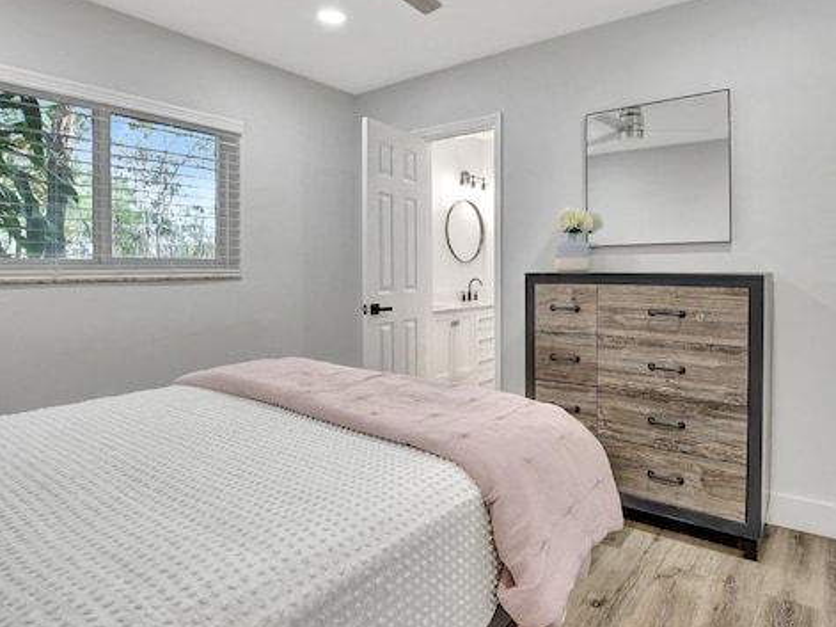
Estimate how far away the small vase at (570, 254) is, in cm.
280.1
